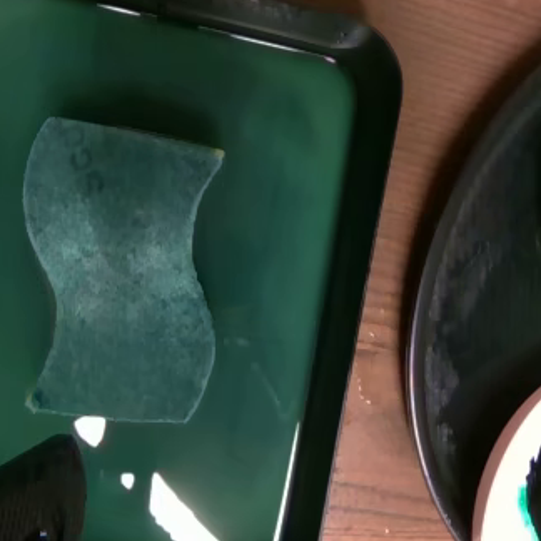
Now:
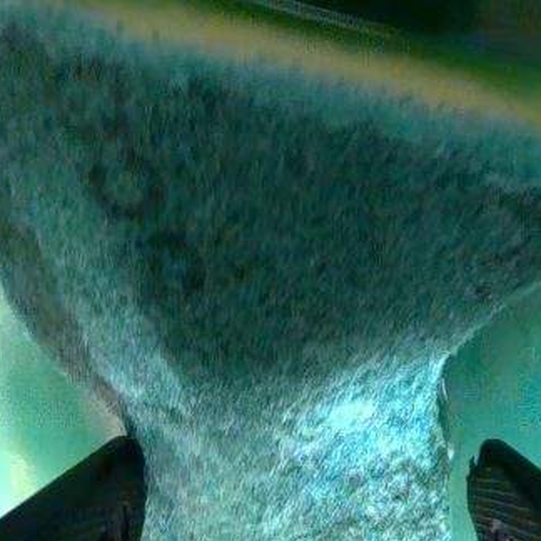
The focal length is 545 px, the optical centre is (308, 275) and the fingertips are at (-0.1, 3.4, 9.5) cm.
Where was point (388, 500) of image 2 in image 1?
[181, 314]
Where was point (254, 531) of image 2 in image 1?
[122, 317]
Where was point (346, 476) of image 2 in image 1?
[160, 298]
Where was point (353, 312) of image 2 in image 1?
[150, 198]
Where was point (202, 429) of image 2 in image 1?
[101, 253]
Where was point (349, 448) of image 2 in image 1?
[159, 278]
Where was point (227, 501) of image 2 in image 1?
[110, 295]
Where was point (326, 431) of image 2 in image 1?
[148, 262]
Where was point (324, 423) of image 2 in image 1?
[146, 256]
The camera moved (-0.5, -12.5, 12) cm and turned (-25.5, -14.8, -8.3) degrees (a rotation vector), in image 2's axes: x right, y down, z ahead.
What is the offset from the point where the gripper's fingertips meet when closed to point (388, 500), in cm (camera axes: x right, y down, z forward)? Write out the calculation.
Same point in image 1: (181, 314)
Lens distortion: small
Without the rotation = (181, 314) rotated by (25.5, 14.8, 8.3) degrees = (336, 53)
Shift in y = 53 - 500 = -447 px
Pixels from centre = 53 - 275 = -222 px
Depth = (focal length * move down - pixels from centre * move ahead) / shift = (545 * (-12.5) - (-222) * 12) / (-447) = (-6812.5 - (-2664)) / (-447) = -4148.5 / (-447) = 9.3 cm
Right of the camera = (x - centre x) * depth / focal length = (388 - 308) * 9.3 / 545 = 1.4 cm
Down from the camera = (y - centre y) * depth / focal length = (500 - 275) * 9.3 / 545 = 3.8 cm
Offset = (right, down, depth) - fingertips = (1.4, 3.8, 9.3) - (-0.1, 3.4, 9.5) = (1.5, 0.4, -0.2) cm
Between the fingers? yes
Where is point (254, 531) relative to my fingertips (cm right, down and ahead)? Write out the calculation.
Same point in image 1: (122, 317)
Lens distortion: small
Without the rotation = (122, 317) rotated by (25.5, 14.8, 8.3) degrees = (277, 50)
Shift in y = 50 - 531 = -481 px
Pixels from centre = 50 - 275 = -225 px
Depth = (focal length * move down - pixels from centre * move ahead) / shift = (545 * (-12.5) - (-225) * 12) / (-481) = (-6812.5 - (-2700)) / (-481) = -4112.5 / (-481) = 8.5 cm
Right of the camera = (x - centre x) * depth / focal length = (254 - 308) * 8.5 / 545 = -0.8 cm
Down from the camera = (y - centre y) * depth / focal length = (531 - 275) * 8.5 / 545 = 4.0 cm
Offset = (right, down, depth) - fingertips = (-0.8, 4.0, 8.5) - (-0.1, 3.4, 9.5) = (-0.7, 0.6, -1.0) cm
Between the fingers? yes
